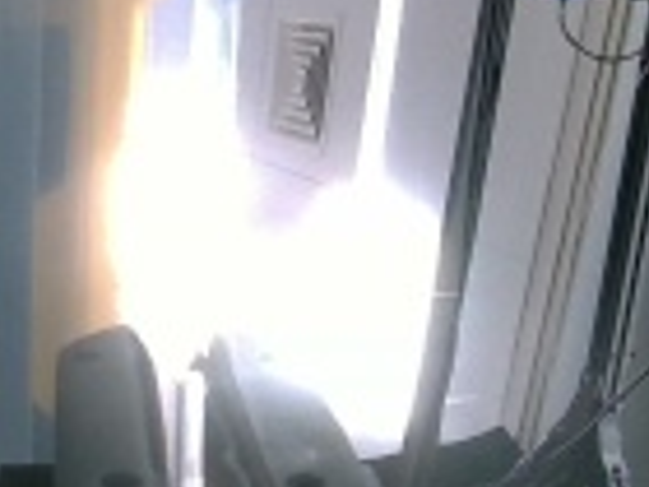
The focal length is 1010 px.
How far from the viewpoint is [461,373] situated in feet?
7.246

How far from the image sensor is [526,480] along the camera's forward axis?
1.509 metres

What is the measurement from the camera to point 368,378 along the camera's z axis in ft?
7.132

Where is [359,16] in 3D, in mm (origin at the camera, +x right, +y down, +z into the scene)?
(64, -512, 2440)

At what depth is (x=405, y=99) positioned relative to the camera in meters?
2.306

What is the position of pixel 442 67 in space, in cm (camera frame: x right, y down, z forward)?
(22.7, -35.6, 223.6)

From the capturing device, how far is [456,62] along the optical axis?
2.201m

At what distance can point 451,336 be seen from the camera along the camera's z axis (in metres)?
2.016

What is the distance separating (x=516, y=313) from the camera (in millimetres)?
2254

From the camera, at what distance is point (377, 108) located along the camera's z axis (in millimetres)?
2379

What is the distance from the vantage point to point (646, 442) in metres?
2.496
